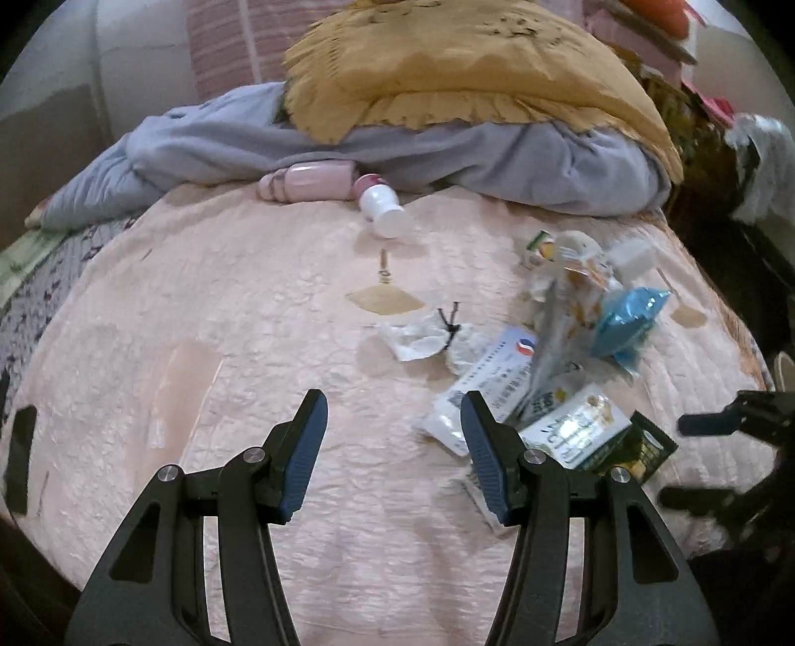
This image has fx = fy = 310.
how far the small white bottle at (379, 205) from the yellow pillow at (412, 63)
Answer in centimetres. ~21.3 cm
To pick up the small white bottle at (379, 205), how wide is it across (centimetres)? ~4.5 cm
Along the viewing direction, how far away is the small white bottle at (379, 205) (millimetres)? ~336 mm
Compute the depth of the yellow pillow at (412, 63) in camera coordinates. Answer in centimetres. ~29.3 cm
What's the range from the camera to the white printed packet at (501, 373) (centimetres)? ~21.7 cm
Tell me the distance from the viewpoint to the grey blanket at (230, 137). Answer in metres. ~0.402 m
